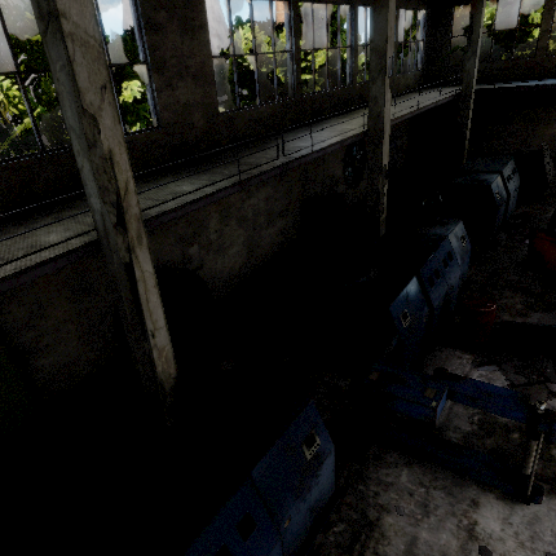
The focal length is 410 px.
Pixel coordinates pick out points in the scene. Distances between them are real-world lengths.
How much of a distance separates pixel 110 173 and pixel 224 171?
4.03 meters

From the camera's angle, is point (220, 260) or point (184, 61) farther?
point (220, 260)

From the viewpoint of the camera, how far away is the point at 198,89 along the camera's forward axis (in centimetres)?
981

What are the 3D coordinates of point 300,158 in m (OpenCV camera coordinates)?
(0.46, -2.71, 9.51)

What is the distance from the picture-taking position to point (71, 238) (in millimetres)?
5248

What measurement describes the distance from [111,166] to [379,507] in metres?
6.05

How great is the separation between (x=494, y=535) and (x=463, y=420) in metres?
2.07

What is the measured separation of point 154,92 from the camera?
8.84 meters

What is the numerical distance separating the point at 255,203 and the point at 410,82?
1336 cm

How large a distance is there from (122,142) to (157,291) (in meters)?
2.12

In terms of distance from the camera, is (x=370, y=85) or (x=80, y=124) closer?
(x=80, y=124)

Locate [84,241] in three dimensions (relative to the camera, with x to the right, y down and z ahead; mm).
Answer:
(-2686, -511, 5493)

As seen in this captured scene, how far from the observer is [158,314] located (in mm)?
6107

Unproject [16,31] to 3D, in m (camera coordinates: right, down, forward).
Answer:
(-9.83, -9.21, 14.75)

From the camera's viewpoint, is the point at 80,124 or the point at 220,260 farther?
the point at 220,260

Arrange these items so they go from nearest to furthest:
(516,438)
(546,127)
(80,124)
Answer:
(80,124) → (516,438) → (546,127)

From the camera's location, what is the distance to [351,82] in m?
16.2

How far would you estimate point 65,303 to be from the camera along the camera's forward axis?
312 inches

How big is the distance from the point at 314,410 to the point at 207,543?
2.25 m

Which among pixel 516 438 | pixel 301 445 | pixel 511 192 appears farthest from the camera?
pixel 511 192

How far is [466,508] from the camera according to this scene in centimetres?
614

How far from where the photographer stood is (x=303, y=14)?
23.2 metres

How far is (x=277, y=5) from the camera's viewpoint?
7563cm
